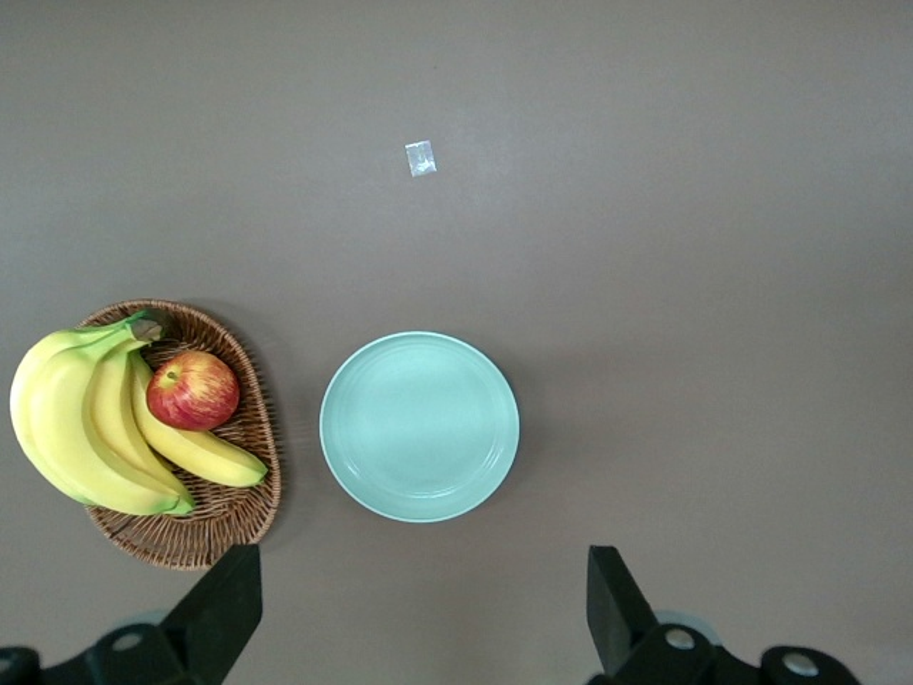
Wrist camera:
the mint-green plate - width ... 7.8 inches
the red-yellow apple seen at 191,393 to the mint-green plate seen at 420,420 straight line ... 8.5 inches
